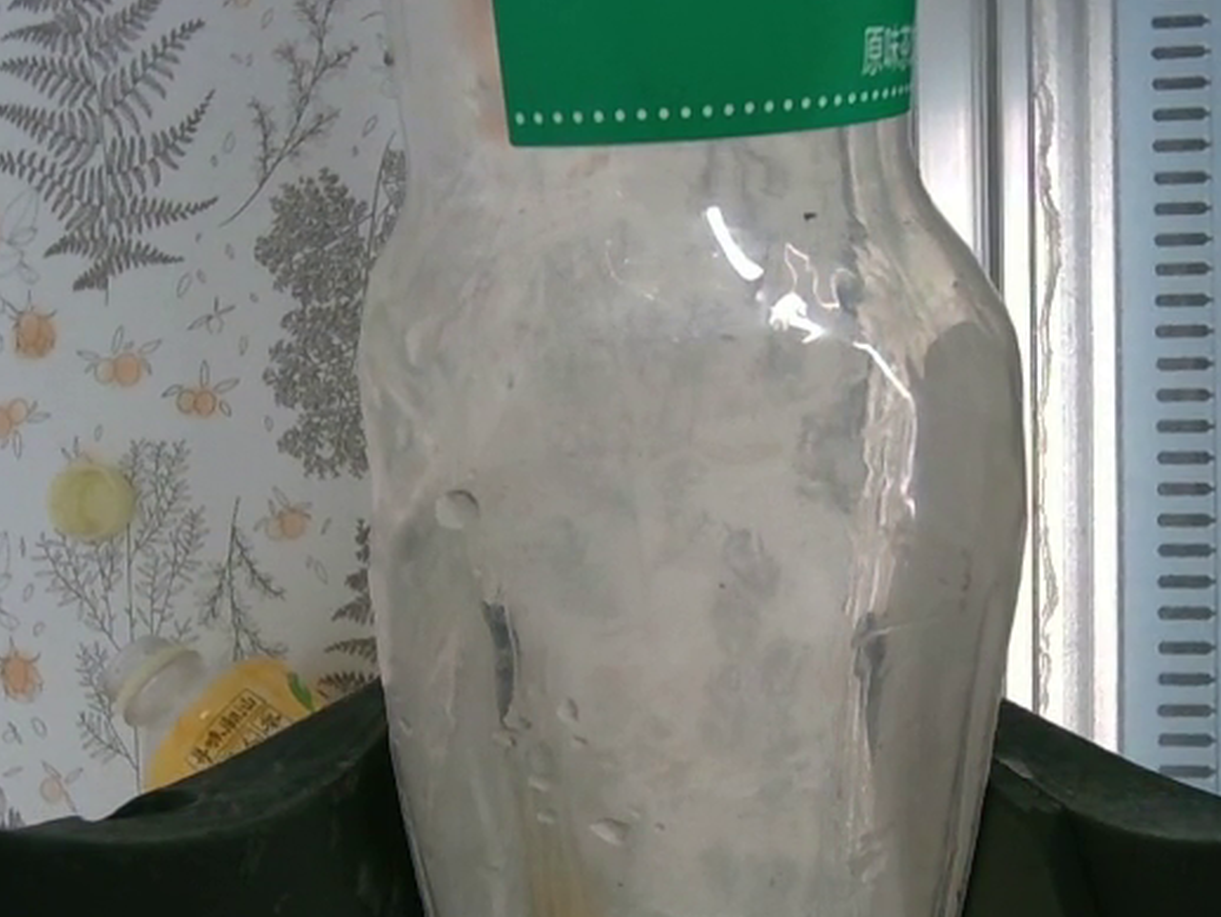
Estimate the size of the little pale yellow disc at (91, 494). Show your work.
Actual span ~ 3.3 cm
Opposite edges: (91, 460), (91, 541)
Span in the image = 541 - 460 = 81 px
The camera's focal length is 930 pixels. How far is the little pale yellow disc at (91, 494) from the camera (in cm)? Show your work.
Distance from the camera = focal length * actual span / span in the image = 930 * 3.3 / 81 = 37.9 cm
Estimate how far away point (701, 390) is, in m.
0.07
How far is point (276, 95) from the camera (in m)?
0.36
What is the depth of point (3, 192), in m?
0.38
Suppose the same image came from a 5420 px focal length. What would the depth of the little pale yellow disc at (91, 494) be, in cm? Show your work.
Distance from the camera = focal length * actual span / span in the image = 5420 * 3.3 / 81 = 220.8 cm
